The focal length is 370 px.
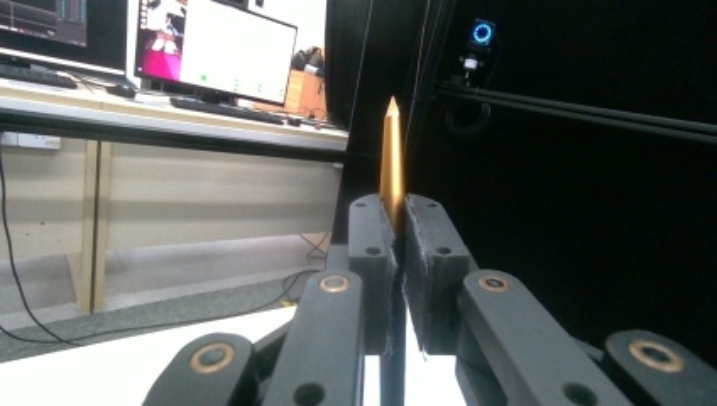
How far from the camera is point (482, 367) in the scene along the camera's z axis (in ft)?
0.231

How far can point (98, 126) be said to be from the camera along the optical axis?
0.791 metres

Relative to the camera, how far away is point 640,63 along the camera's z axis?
3.007 ft

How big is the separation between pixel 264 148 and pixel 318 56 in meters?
2.950

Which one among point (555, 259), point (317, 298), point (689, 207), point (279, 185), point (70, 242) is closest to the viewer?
point (317, 298)

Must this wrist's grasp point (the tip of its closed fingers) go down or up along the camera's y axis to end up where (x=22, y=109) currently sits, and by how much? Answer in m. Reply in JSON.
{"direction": "up", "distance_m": 0.203}

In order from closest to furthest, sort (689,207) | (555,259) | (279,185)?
(689,207)
(555,259)
(279,185)

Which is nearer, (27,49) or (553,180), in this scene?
(553,180)

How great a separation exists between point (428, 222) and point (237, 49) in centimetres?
167.2

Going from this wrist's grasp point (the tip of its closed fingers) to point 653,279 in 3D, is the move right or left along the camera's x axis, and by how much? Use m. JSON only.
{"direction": "right", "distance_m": 0.688}

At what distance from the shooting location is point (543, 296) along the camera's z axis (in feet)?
3.484

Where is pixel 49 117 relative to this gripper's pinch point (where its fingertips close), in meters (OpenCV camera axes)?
(-0.637, -0.181, 0.625)

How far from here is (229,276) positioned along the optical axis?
67.65 inches

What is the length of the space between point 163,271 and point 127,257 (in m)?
0.182

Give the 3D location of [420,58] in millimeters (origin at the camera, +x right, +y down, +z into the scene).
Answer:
(204, -484, 1224)

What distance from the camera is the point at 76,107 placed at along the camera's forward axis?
40.48 inches

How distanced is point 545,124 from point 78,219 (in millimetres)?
1459

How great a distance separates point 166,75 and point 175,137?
71.6 centimetres

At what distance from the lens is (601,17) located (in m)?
0.987

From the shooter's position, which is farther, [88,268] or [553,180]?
[88,268]

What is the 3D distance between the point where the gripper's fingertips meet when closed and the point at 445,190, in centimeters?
126.5

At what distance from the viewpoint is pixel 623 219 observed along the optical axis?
91.3cm

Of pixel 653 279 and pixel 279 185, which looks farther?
pixel 279 185

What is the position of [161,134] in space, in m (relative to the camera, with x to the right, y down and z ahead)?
(-0.472, -0.164, 0.872)

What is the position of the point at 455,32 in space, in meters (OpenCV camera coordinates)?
(0.332, -0.584, 1.255)

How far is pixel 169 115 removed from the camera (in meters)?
1.194

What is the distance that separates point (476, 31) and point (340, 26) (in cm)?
91.6
